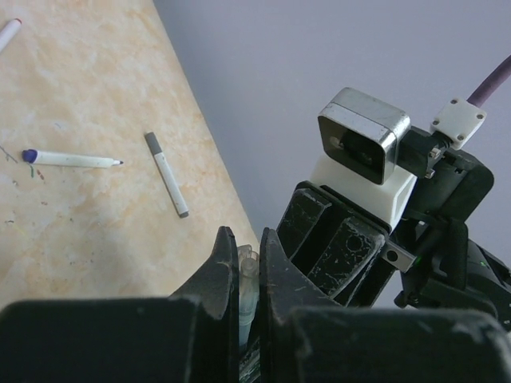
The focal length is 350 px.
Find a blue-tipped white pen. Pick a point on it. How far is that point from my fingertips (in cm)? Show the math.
Where the fingertips would meet: at (251, 236), depth ≈ 14.9 cm
Blue-tipped white pen: at (40, 157), depth ≈ 30.7 cm
Forward = object depth - fingertip depth = 30.7 - 14.9 = 15.8 cm
Right of the fingertips ≈ -19.0 cm
Down from the fingertips ≈ -5.0 cm
Total distance = sqrt(forward^2 + right^2 + down^2) = sqrt(15.8^2 + (-19.0)^2 + (-5.0)^2) = 25.2 cm
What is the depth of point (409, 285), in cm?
26.7
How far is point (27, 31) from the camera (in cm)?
35.6
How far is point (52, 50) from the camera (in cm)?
37.5
